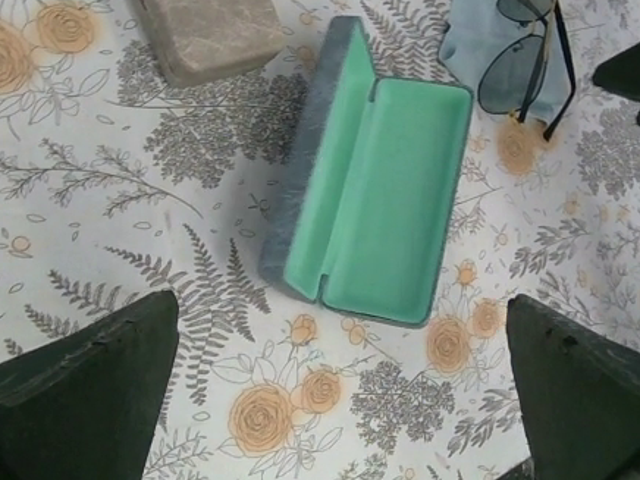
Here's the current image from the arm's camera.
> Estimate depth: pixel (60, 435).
3.6in
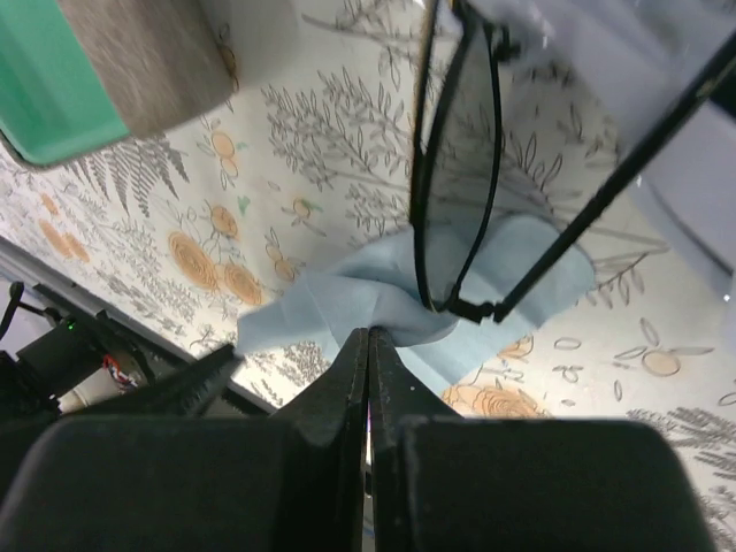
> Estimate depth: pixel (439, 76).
4.6in
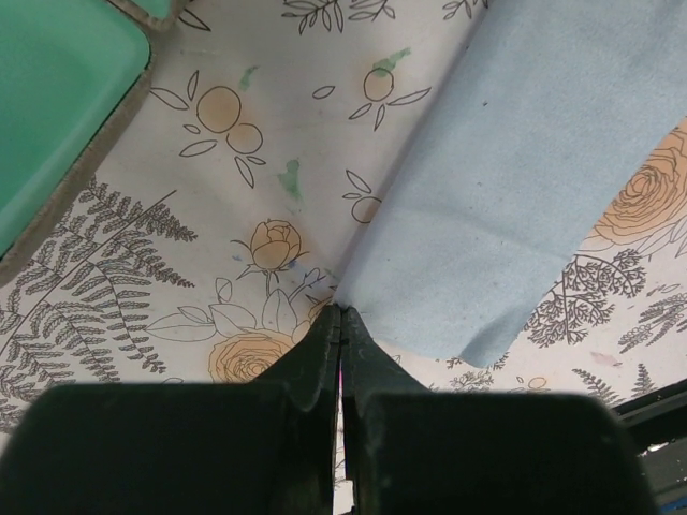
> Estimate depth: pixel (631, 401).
7.4in
